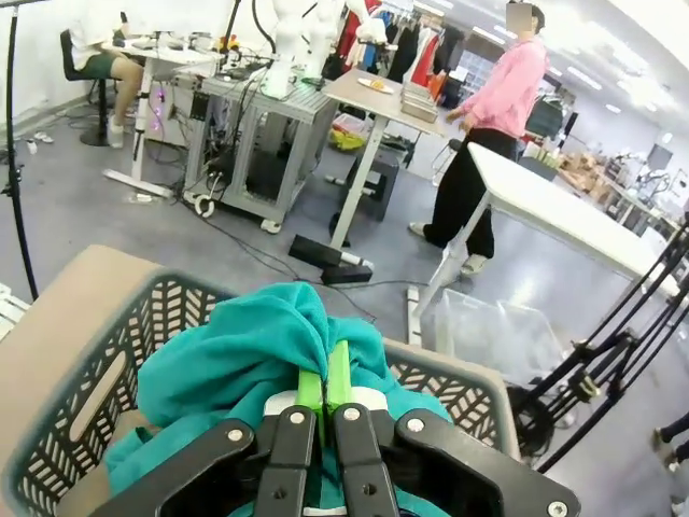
Of point column 416, row 135 and point column 643, row 231, the one nearer the lens is point column 416, row 135.
By my estimate, point column 609, row 479 is 1.45m from the camera.
A string stretched from point column 609, row 479 to point column 243, row 68 would measure 3.04m.
Point column 576, row 277 sits 3.30m from the camera.
From where the picture was taken, point column 243, row 68 is about 2.06m away.
From the viewpoint of this photo, point column 474, row 500 is 0.08m away.
Relative to the camera, point column 385, row 422 sits at a depth of 0.10m.
